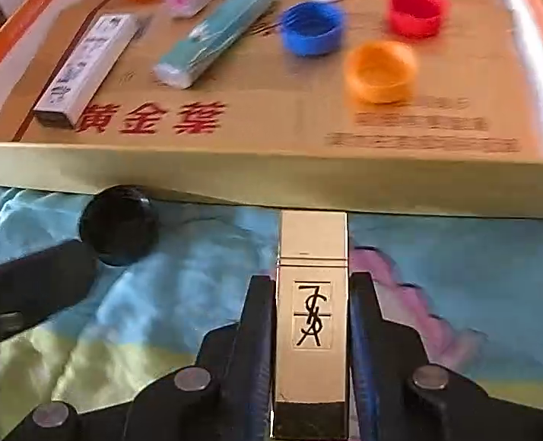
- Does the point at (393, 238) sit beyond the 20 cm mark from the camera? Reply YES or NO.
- NO
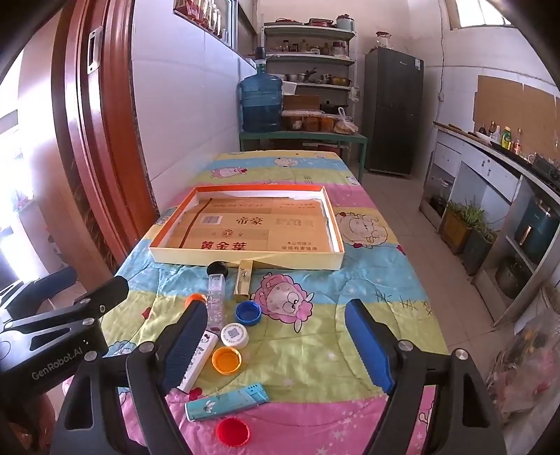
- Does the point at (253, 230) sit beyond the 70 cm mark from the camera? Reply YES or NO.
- NO
